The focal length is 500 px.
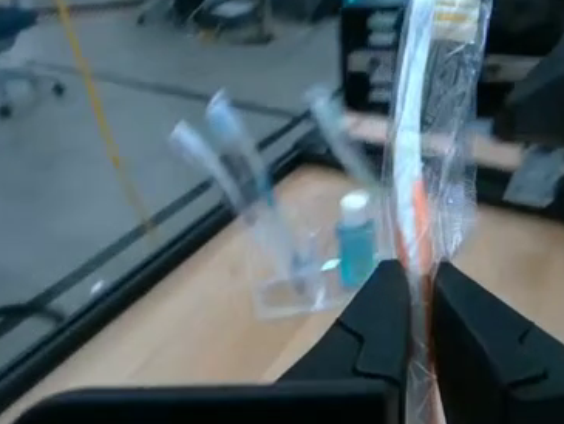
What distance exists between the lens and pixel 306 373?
0.062 metres

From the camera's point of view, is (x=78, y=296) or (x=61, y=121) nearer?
(x=78, y=296)

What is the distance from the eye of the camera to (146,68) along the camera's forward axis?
13.057 feet

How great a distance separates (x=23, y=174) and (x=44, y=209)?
0.420m

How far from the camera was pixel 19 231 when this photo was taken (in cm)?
224.7

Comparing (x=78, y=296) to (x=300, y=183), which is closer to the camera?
(x=300, y=183)

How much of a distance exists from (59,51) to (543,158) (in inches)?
179.70

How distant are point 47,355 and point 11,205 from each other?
7.316 feet

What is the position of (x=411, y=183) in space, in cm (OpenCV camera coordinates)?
(2.9, -0.6, 10.7)

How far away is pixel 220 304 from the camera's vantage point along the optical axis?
0.488m

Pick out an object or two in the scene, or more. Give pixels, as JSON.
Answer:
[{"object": "wrapped brush", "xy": [431, 79]}]

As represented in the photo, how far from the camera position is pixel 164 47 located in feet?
14.535

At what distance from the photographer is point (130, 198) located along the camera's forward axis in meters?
2.402

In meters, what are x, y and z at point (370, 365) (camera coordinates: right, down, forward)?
(0.011, 0.019, 0.063)

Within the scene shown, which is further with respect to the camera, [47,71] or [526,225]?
[47,71]

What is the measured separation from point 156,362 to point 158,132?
2.696 meters

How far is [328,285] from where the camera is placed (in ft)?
1.565

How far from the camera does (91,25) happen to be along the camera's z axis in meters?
5.035
